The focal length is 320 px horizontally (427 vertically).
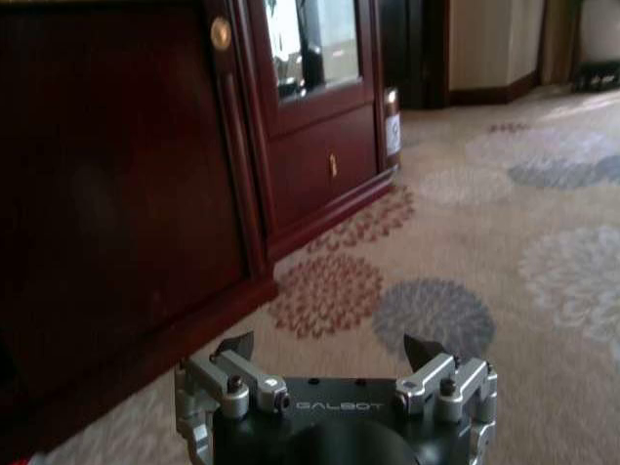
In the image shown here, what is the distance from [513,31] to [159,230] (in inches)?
95.76

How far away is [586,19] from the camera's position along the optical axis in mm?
1970

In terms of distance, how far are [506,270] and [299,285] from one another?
0.521m

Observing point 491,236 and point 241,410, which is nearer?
point 241,410

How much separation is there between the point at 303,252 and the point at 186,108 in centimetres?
50.0

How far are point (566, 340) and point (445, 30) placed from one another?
2.177 metres

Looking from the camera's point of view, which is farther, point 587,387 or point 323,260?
point 323,260

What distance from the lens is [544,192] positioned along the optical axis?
3.405 feet

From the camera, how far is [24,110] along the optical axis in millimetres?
493

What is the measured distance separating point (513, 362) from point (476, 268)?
0.262m

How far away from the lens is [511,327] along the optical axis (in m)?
0.615

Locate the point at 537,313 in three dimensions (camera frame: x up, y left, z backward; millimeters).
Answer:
(-123, -462, -632)

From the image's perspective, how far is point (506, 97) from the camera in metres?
2.181

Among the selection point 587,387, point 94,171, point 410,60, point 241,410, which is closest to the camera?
point 241,410

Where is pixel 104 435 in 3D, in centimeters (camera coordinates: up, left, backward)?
(-28.5, 38.5, -58.9)

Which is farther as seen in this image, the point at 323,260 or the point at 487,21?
the point at 487,21

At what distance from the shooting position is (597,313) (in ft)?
1.984

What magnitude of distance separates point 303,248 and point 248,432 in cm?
92.1

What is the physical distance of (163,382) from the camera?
67.1 centimetres

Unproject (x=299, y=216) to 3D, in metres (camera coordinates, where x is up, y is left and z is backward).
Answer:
(0.039, 0.036, -1.036)

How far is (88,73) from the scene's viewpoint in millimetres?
534

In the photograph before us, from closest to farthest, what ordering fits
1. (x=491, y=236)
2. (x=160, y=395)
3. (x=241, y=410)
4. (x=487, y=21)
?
1. (x=241, y=410)
2. (x=160, y=395)
3. (x=491, y=236)
4. (x=487, y=21)

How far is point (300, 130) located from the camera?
3.190ft
